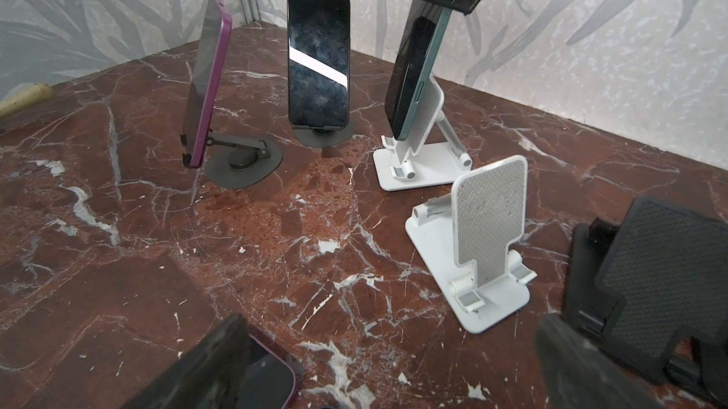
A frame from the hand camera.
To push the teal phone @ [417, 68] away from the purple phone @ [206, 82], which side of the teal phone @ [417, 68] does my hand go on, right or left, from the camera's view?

left

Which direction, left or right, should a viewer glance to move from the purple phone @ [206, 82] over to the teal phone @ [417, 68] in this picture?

right

